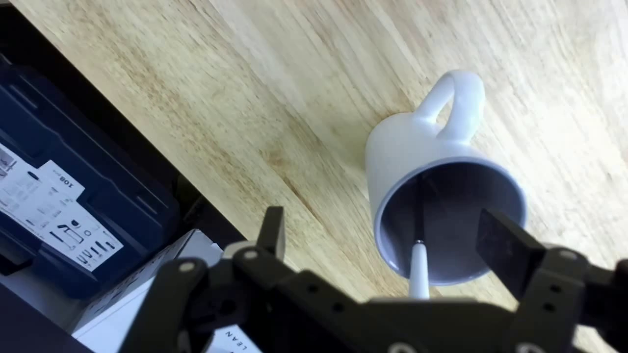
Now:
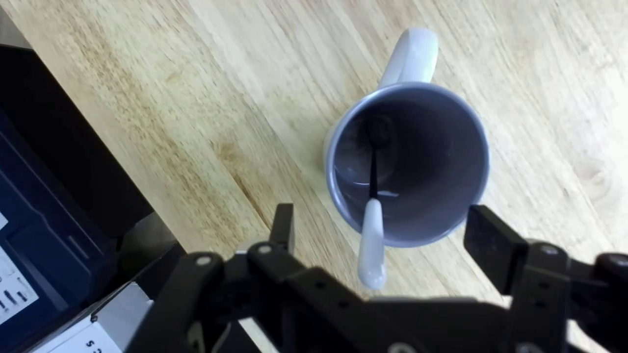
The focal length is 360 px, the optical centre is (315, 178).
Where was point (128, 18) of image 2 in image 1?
[167, 39]
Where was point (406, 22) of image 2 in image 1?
[452, 16]
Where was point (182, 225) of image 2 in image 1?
[241, 220]
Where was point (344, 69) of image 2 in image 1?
[385, 73]
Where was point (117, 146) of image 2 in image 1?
[176, 159]
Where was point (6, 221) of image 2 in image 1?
[83, 188]
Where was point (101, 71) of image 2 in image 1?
[151, 93]
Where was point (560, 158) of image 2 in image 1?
[608, 144]
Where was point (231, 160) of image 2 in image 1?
[279, 164]
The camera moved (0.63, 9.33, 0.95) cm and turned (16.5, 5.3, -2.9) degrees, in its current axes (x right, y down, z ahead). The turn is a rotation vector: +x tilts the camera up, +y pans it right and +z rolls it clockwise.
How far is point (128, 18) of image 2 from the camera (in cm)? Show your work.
In image 1: (167, 39)
Lens distortion: small
Corrected for the turn = (167, 39) rotated by (-16.5, -5.3, 2.9) degrees = (143, 138)
Disparity in y = 138 - 18 = 120 px
Pixels from centre = 138 - 178 = -40 px
Depth = (focal length × move down - pixels from centre × move ahead) / disparity = (360 × 9.33 - (-40) × 0.95) / 120 = (3358.8 - (-38)) / 120 = 3396.8 / 120 = 28.3 cm
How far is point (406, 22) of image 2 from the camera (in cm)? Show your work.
In image 1: (452, 16)
Lens distortion: small
Corrected for the turn = (452, 16) rotated by (-16.5, -5.3, 2.9) degrees = (411, 137)
Disparity in y = 137 - 22 = 115 px
Pixels from centre = 137 - 178 = -41 px
Depth = (focal length × move down - pixels from centre × move ahead) / disparity = (360 × 9.33 - (-41) × 0.95) / 115 = (3358.8 - (-38.95)) / 115 = 3397.75 / 115 = 29.5 cm
